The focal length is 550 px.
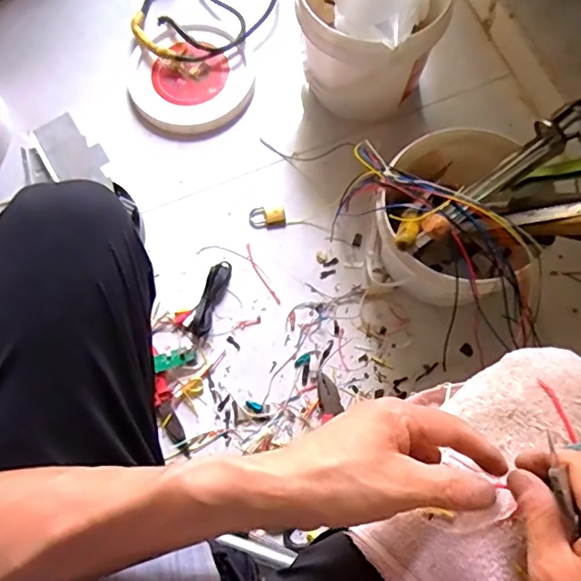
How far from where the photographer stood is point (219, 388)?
821mm

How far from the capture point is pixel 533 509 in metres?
0.316

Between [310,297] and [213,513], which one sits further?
[310,297]

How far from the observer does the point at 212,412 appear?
0.808 meters

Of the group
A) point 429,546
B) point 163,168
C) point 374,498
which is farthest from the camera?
point 163,168

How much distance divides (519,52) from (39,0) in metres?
0.894

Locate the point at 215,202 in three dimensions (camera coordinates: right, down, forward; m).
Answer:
(-0.126, -0.147, 0.913)

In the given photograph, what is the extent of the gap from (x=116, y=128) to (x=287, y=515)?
79.6 centimetres

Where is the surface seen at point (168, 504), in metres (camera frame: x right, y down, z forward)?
(-0.071, 0.123, 0.315)

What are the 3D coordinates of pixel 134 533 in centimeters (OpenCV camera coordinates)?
(-9.2, 14.2, 32.0)

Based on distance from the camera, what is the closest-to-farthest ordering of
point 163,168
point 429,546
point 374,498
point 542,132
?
point 374,498, point 429,546, point 542,132, point 163,168

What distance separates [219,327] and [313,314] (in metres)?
0.147

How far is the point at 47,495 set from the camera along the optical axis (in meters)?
0.317

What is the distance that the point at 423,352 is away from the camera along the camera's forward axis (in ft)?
2.703

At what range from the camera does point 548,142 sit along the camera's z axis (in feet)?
2.296

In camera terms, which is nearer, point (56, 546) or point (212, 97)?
point (56, 546)

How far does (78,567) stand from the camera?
12.65 inches

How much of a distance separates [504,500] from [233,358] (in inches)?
20.76

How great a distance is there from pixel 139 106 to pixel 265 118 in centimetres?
22.2

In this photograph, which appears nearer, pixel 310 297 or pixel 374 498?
pixel 374 498

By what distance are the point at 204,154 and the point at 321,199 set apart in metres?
0.224

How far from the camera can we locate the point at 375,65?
780 mm

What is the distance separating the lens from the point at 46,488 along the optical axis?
32.1 centimetres
